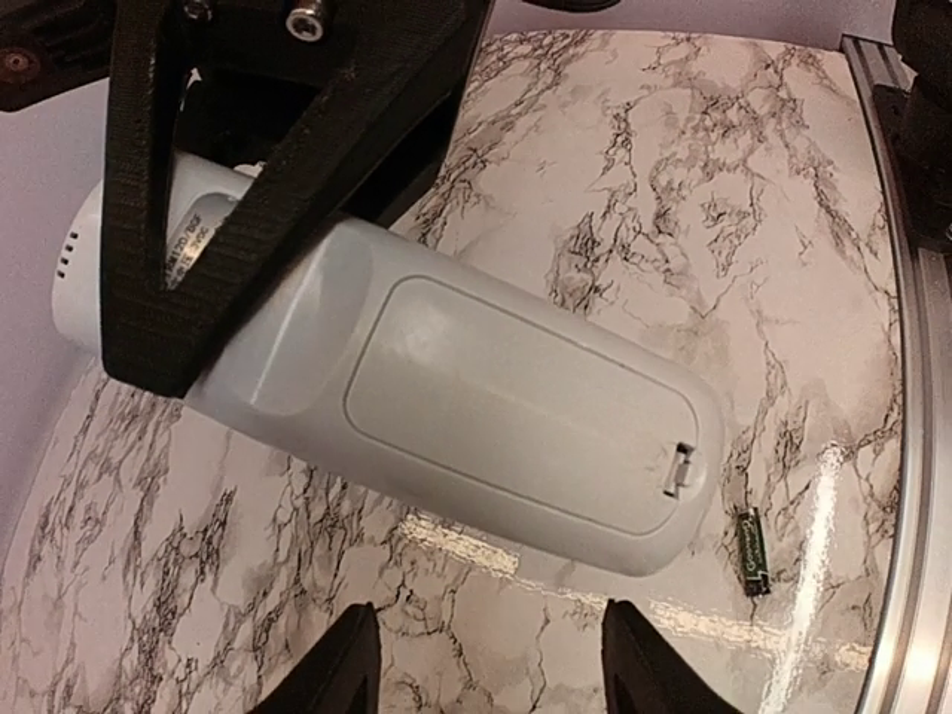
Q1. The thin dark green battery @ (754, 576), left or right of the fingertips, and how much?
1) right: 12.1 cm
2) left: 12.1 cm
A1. 1

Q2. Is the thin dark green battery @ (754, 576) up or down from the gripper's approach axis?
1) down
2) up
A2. 1

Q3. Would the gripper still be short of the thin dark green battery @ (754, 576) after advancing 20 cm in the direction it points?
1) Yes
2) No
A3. 2

